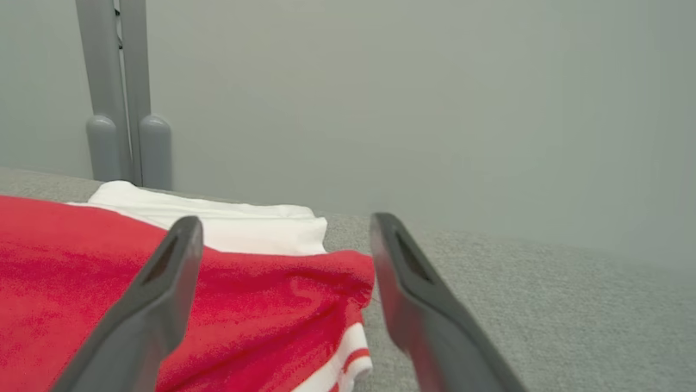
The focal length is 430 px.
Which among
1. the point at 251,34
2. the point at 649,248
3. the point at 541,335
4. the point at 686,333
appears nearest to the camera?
the point at 541,335

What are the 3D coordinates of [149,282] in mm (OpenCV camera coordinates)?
(-40, 18, 80)

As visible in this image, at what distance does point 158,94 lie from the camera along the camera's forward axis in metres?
0.475

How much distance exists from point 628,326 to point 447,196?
14.07 inches

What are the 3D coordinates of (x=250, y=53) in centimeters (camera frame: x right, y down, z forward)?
(-10.9, -15.9, 46.3)

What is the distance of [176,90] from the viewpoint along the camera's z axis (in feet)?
1.565

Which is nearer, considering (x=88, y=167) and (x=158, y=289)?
(x=158, y=289)

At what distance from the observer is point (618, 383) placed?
0.768ft

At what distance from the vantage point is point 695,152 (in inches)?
24.57

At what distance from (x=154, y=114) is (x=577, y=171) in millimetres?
557

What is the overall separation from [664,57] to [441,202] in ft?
0.969

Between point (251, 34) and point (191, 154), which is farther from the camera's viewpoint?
point (191, 154)

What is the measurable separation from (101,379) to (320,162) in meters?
0.509

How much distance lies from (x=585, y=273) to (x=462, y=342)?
0.274 meters

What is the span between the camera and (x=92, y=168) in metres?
0.505

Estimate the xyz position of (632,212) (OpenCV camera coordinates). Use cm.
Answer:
(40.3, 2.3, 68.2)

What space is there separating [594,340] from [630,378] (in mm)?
24

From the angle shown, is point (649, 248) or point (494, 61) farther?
point (649, 248)

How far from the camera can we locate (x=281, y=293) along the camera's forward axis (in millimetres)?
219

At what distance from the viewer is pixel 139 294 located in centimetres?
7.7

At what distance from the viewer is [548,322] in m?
0.259

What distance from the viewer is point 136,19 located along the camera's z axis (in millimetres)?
420

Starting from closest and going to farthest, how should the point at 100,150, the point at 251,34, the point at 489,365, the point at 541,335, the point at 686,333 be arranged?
the point at 489,365 < the point at 541,335 < the point at 686,333 < the point at 251,34 < the point at 100,150
